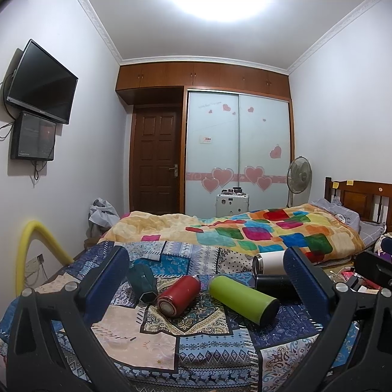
Distance of the colourful blanket at (x=260, y=232) from the lens? Answer: Around 99 centimeters.
What margin of depth does the spot at (x=185, y=149) have over the patchwork cloth at (x=158, y=346)? Answer: by 208 centimeters
Please tell me the depth of the spot at (x=282, y=174) as seen from the camera. Answer: I'd say 234 centimeters.
What margin of depth does the spot at (x=151, y=148) have over the spot at (x=134, y=250)? Answer: Around 213 centimeters, I think.
What's the distance to the spot at (x=196, y=88) from the camera position? Answer: Depth: 217 centimeters.
In this picture, how far from the camera is the spot at (x=222, y=103)? Answer: The camera is 224 centimeters from the spot at (x=222, y=103).
Distance of the spot at (x=298, y=154) from the lens? Answer: Around 219 centimeters.
